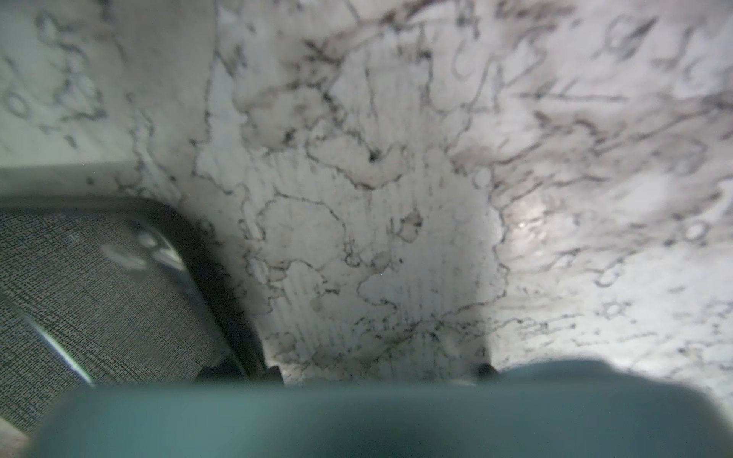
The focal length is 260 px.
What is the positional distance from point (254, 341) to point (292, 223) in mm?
53

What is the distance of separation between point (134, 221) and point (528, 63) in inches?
3.63

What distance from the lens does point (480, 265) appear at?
0.237ft

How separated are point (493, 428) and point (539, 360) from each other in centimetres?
4.5

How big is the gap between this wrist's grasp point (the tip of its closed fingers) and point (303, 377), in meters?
0.03

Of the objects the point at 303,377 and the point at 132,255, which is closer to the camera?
the point at 132,255

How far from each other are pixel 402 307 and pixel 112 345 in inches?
3.87

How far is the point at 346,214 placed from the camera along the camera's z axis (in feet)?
0.22

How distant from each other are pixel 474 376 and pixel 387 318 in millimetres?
43

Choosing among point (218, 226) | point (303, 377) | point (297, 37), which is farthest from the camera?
point (303, 377)

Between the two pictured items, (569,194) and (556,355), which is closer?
(569,194)

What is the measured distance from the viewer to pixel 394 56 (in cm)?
5.0

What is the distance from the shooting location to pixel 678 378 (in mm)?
89

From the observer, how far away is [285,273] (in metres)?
0.08

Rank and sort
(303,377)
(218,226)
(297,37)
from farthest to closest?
(303,377), (218,226), (297,37)

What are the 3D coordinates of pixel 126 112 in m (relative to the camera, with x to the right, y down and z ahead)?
(-0.058, -0.026, 0.059)

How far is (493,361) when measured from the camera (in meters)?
0.09

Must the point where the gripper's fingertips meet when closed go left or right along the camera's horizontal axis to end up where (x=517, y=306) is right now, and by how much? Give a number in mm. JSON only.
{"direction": "right", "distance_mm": 43}

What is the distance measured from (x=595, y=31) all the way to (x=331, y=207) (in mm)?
61

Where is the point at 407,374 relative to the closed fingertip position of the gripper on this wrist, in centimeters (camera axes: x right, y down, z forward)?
(1.2, 0.0, 0.6)

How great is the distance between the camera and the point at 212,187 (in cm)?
6.7

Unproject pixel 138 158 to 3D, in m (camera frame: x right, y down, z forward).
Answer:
(-0.060, -0.018, 0.064)

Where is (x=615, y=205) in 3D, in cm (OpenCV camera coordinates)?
(5.6, -0.7, 6.1)

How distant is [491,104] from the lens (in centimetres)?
5.2

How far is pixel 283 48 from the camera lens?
0.05 meters
